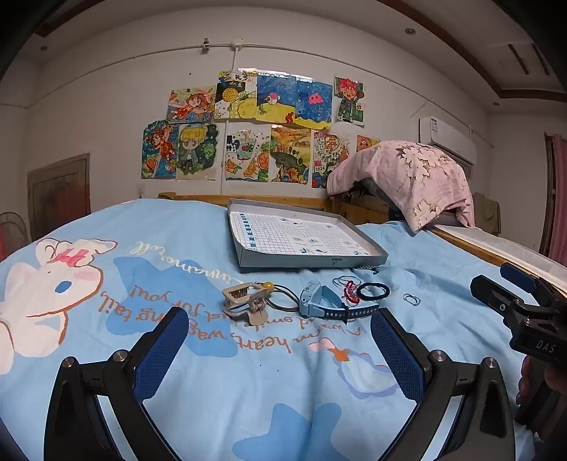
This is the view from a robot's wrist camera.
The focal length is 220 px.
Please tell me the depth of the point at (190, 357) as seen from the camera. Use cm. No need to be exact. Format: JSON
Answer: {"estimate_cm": 18}
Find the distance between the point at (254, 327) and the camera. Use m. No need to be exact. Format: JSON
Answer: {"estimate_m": 0.26}
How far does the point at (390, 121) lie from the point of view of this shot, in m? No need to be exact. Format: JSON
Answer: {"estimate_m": 1.31}
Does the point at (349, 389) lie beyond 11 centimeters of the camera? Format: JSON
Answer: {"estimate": true}
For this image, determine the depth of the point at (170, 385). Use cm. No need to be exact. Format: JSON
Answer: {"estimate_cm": 14}
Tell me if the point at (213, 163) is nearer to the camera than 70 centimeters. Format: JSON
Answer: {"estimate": false}
